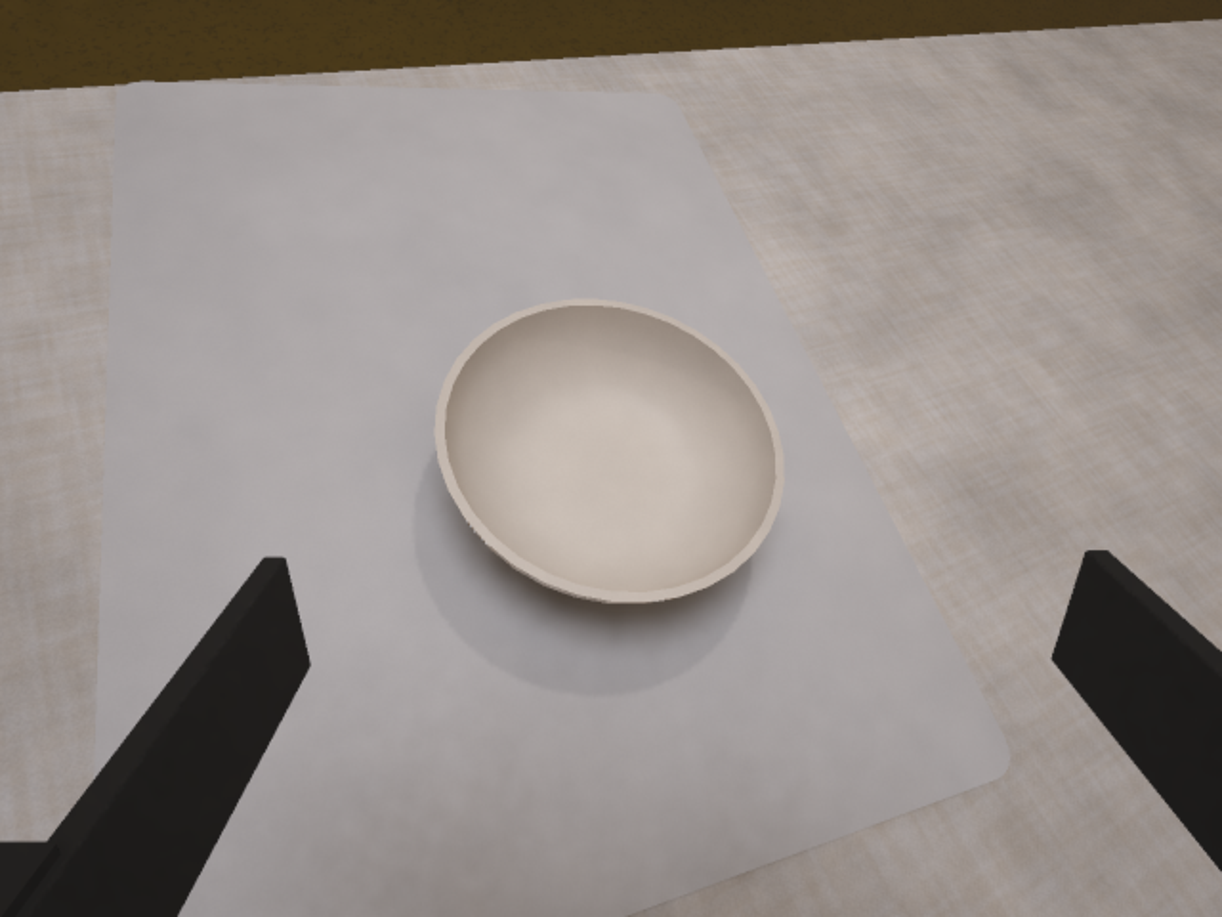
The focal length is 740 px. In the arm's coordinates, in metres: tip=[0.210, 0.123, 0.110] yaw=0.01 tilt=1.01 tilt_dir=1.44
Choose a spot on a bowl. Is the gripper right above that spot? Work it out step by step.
Bowl: pixel (610, 451)
Going straight down, the gripper lands at: (552, 763)
Error right in the image ≈ 0.016 m
Error up in the image ≈ 0.105 m
Image right, in the arm's axes = (cos(yaw), sin(yaw)) = (cos(0.01), sin(0.01)) = (1.000, 0.010)
Image up, in the arm's axes = (-sin(yaw), cos(yaw)) = (-0.010, 1.000)
Move = error right × image right + error up × image up = 0.016 × (1.000, 0.010) + 0.105 × (-0.010, 1.000) = (0.015, 0.105) m
Target = tip + move = (0.210, 0.123) + (0.015, 0.105) = (0.225, 0.228) m
Length of the move = √(0.015² + 0.105²) = 0.106 m
Lined up (within 0.02 m)? 0.106 ≥ 0.02, so no
